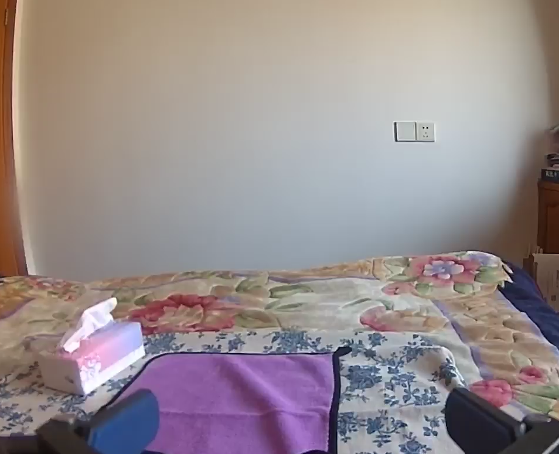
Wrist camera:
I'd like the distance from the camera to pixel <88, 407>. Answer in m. Around 0.46 m.
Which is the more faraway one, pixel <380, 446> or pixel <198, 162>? That's pixel <198, 162>.
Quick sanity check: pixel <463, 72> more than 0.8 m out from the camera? yes
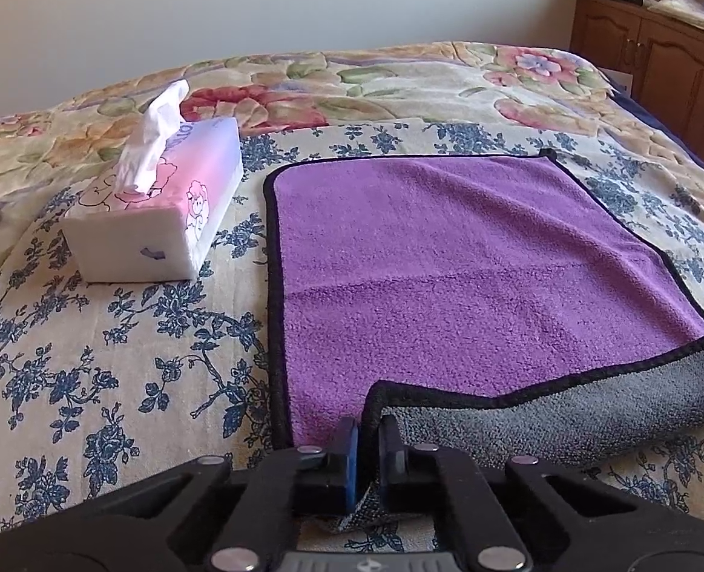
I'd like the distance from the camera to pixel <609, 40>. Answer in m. Around 1.26 m.
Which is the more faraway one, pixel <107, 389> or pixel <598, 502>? That's pixel <107, 389>.
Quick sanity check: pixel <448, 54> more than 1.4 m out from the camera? no
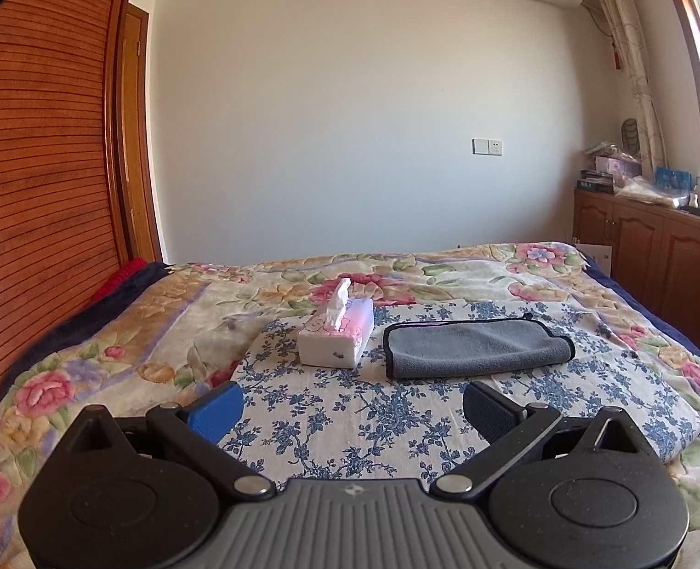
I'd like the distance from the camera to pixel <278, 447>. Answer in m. Around 0.33 m.
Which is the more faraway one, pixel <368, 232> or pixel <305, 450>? That's pixel <368, 232>.
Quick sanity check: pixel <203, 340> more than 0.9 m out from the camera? no
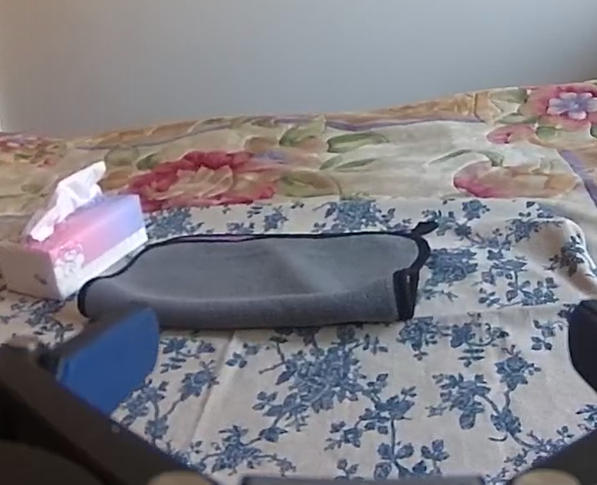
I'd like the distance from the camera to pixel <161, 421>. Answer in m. Around 0.39 m.
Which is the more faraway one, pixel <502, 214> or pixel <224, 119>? That's pixel <224, 119>.
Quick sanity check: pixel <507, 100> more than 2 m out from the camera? no
